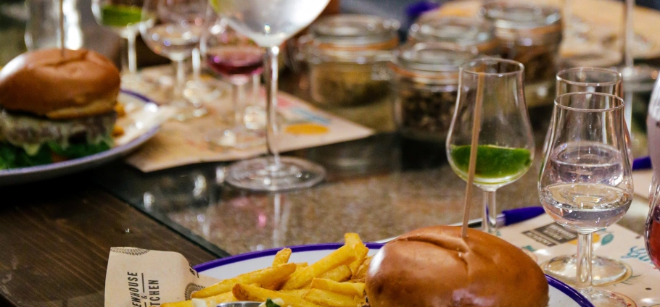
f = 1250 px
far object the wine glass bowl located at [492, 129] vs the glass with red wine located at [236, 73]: the glass with red wine
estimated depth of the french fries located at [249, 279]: 31.3 in
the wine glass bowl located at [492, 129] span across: 2.3 in
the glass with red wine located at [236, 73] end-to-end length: 5.3 in
